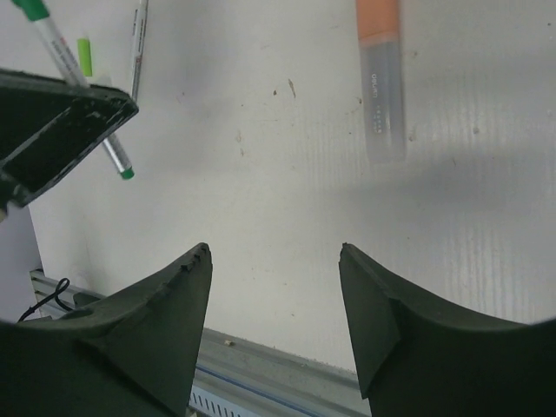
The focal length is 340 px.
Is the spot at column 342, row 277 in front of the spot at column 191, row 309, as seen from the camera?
nope

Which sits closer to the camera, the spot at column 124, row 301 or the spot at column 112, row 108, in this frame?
the spot at column 124, row 301

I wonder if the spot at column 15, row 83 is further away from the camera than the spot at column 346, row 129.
nope

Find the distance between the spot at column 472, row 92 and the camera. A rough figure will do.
8 inches

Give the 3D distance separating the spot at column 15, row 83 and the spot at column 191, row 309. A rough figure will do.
6 inches

